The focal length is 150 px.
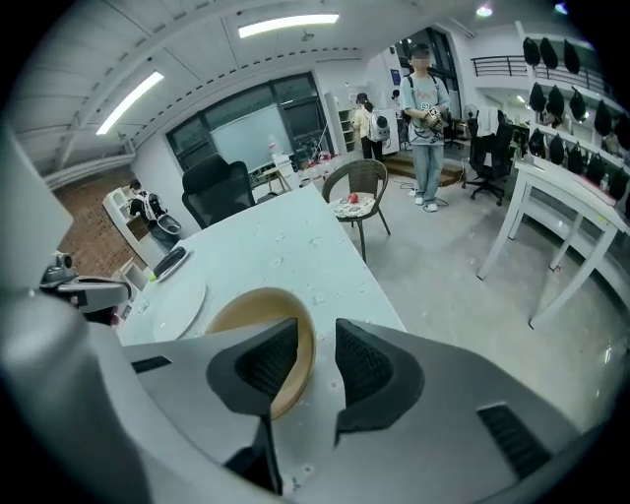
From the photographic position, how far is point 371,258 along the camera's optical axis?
125.9 cm

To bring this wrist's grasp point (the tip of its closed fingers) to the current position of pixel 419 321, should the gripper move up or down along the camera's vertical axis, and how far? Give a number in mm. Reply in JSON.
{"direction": "down", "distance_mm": 412}

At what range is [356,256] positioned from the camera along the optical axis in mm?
205

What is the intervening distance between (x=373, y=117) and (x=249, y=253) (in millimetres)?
2846

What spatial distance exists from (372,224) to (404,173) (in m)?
1.50

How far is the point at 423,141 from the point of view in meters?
1.15

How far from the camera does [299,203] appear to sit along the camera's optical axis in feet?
1.40

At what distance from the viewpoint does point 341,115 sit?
2338 millimetres

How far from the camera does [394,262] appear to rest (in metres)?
1.15

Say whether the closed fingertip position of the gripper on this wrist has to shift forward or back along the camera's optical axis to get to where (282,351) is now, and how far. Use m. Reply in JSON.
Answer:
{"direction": "back", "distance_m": 0.029}

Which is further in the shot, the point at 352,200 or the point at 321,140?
the point at 321,140

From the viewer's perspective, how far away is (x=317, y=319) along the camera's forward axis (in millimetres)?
154

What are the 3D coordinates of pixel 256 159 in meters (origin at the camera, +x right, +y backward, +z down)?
(-1.368, -2.998, -1.993)

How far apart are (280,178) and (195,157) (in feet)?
7.58

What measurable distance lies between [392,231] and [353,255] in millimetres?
1418

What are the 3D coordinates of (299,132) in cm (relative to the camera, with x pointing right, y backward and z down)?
(-38.0, -290.9, -261.9)

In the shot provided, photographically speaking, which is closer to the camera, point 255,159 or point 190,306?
point 190,306

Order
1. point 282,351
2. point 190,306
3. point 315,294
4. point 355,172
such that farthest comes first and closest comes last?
point 355,172 > point 190,306 > point 315,294 > point 282,351

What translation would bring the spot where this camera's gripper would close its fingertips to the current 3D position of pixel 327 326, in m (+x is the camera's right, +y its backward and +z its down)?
(0.018, -0.038, 0.029)

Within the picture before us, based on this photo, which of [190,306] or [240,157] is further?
[240,157]

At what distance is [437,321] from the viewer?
726 millimetres

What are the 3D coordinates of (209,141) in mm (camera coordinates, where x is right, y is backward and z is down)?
(-2408, -2508, -2383)

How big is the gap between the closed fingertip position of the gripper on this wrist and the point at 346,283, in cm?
8.4

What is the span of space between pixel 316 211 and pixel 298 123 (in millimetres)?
3675

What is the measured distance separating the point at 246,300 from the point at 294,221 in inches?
9.34

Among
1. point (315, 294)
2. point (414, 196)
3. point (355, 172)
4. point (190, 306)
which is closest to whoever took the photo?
point (315, 294)

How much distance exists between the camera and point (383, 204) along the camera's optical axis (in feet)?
6.05
